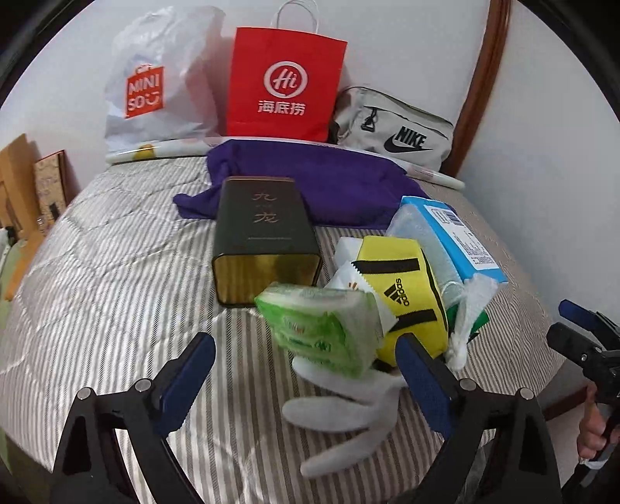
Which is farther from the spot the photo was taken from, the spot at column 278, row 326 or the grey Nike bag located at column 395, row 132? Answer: the grey Nike bag located at column 395, row 132
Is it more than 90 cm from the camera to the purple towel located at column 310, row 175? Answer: no
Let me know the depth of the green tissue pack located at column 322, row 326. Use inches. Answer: 5.0 in
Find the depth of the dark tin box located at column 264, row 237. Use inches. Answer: 6.6 in
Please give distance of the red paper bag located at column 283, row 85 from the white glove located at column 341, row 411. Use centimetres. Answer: 52.6 cm
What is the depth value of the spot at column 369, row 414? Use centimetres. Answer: 12.7 cm
